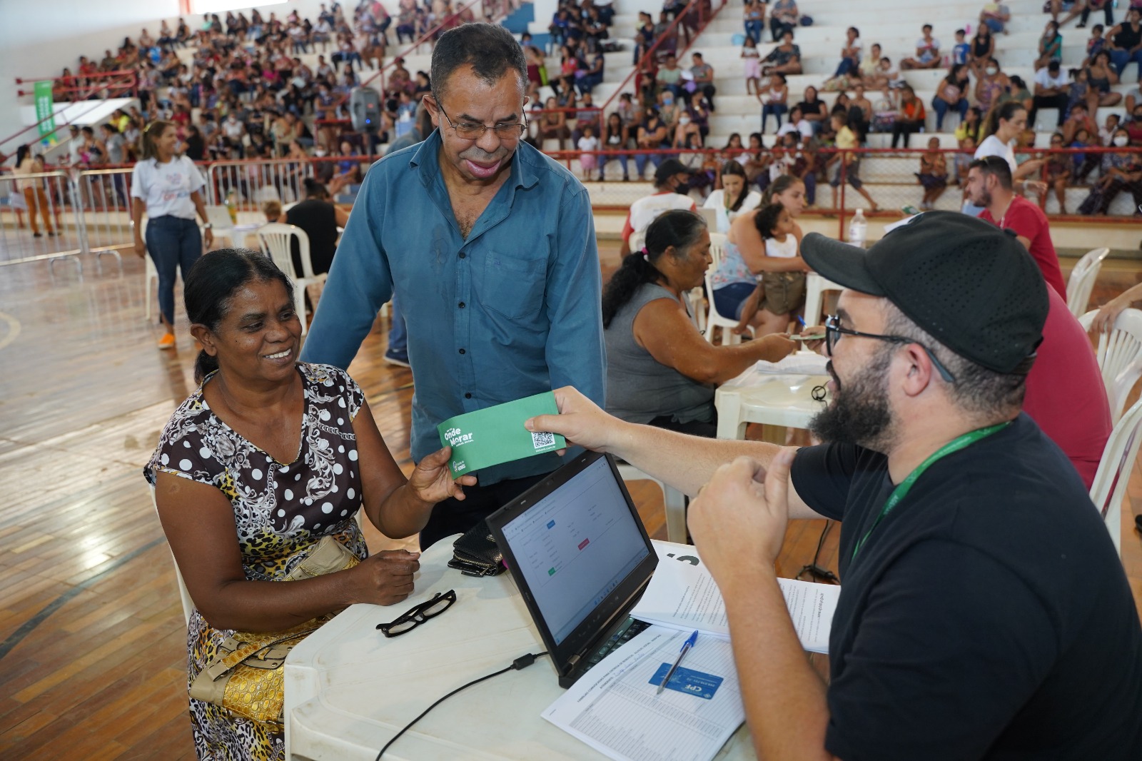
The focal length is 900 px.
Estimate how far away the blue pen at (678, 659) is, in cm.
146.5
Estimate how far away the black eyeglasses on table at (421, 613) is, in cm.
161.5
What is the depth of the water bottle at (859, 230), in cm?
562.9
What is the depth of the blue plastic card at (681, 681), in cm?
140.3
